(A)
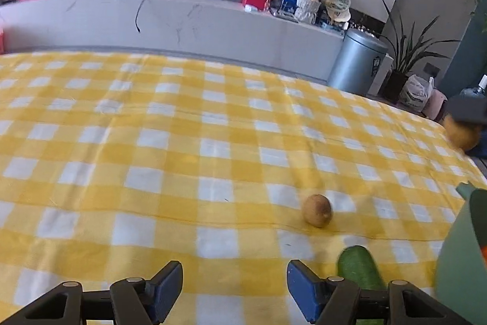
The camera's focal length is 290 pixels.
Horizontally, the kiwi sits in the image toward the right.
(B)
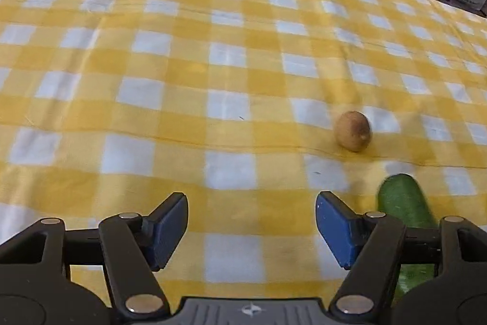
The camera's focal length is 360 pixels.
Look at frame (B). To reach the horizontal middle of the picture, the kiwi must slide left.
